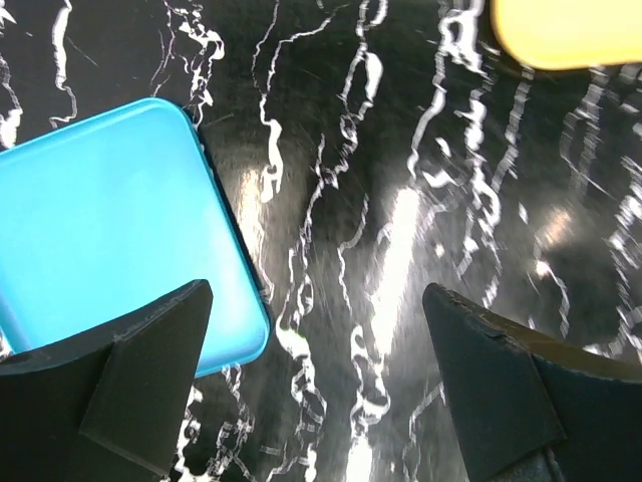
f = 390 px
Query: Give the depth of the point at (367,454) relative to the camera. Use m.
Result: 0.301
Query: the depth at the point at (264,366), in m?
Result: 0.288
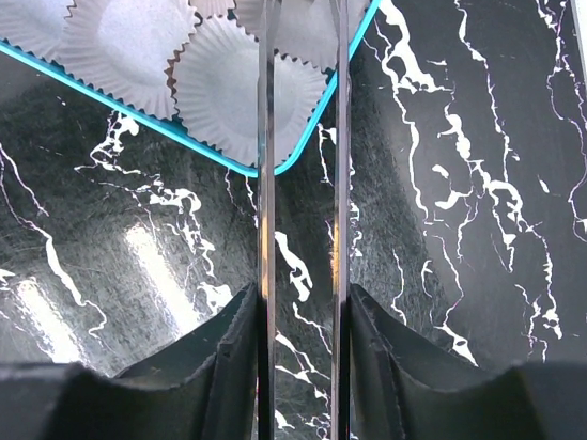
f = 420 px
Query: Give the depth of the point at (558,77) relative to the camera. Use m.
Result: 0.245
Query: the depth at the point at (364,176), in m?
Result: 0.261
